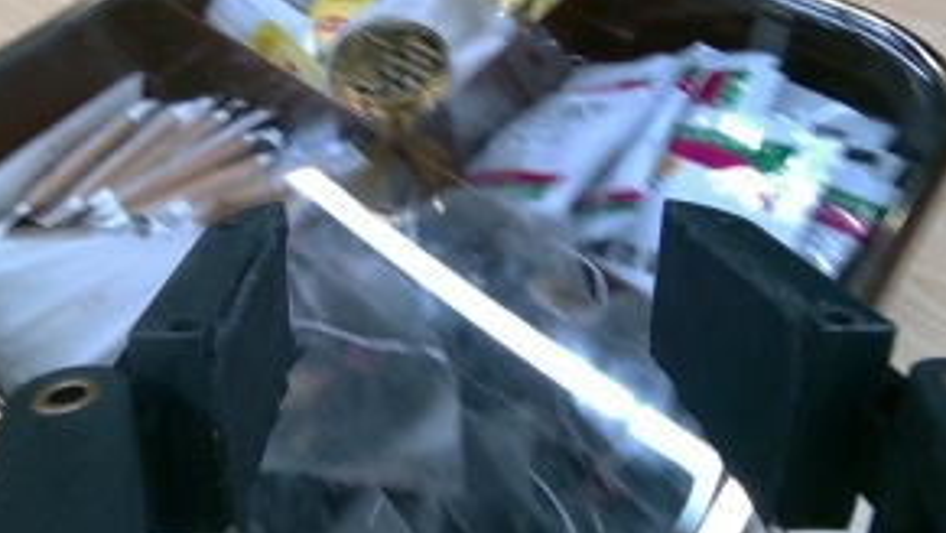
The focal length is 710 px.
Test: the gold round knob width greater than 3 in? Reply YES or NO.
NO
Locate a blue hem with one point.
No blue hem in view, so I can't say.
